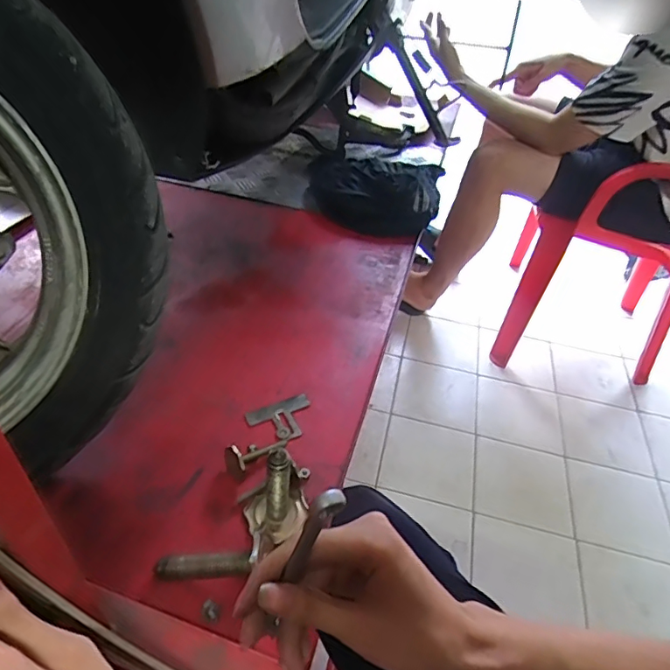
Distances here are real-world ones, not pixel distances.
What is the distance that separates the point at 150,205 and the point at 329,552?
288mm

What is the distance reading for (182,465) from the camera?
496mm

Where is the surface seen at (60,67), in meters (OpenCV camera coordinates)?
(-0.183, -0.178, 0.337)

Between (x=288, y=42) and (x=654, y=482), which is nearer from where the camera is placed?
(x=288, y=42)

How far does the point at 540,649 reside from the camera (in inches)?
11.60

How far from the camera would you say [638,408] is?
4.283 feet

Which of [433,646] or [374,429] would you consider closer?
[433,646]

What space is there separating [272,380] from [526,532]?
0.716 meters

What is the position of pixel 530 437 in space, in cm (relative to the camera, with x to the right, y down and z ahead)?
(46.3, 24.4, 119.8)

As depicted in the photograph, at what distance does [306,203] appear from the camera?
93.3 cm

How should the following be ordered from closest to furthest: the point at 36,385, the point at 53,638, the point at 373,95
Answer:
the point at 53,638 → the point at 36,385 → the point at 373,95

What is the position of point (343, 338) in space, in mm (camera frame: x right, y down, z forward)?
(11, 4, 661)

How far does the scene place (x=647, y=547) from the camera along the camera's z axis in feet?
3.315

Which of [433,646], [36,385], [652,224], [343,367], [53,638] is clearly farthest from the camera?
[652,224]

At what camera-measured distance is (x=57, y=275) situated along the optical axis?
397mm

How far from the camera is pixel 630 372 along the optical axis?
142.6cm

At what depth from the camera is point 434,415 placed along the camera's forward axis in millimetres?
1233

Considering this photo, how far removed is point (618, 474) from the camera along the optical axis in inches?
44.98

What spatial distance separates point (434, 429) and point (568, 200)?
2.036 ft

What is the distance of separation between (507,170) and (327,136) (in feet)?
1.366

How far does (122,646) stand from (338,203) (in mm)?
743

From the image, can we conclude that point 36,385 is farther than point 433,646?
Yes

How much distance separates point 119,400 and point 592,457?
1102 mm
